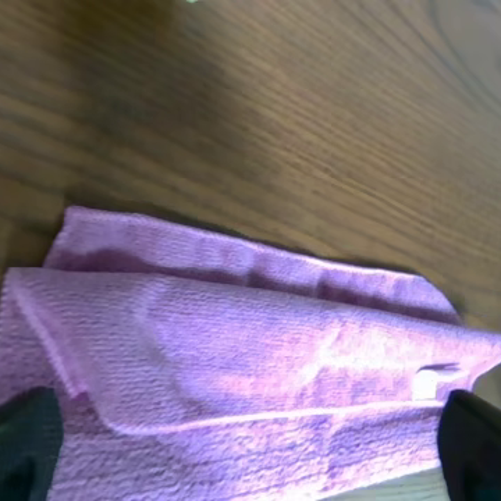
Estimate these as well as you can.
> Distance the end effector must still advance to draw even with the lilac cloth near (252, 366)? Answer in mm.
Approx. 89 millimeters.
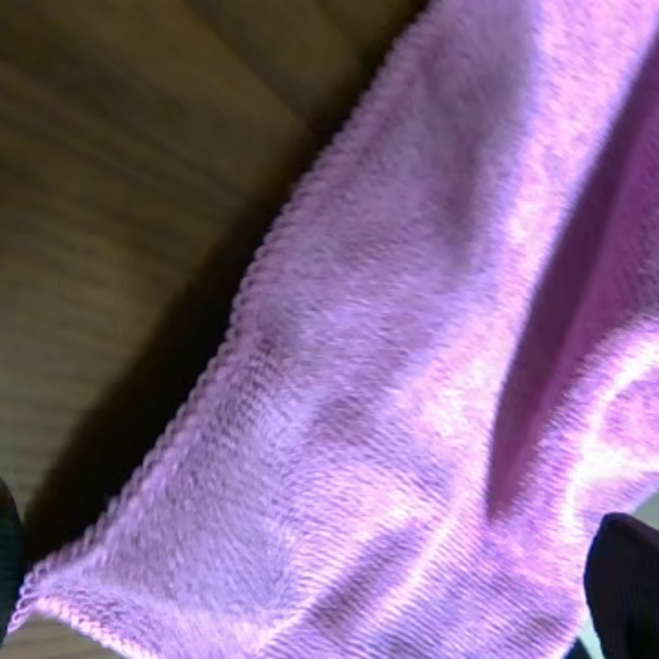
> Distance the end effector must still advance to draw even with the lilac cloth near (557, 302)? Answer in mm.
Approx. 80 millimeters.
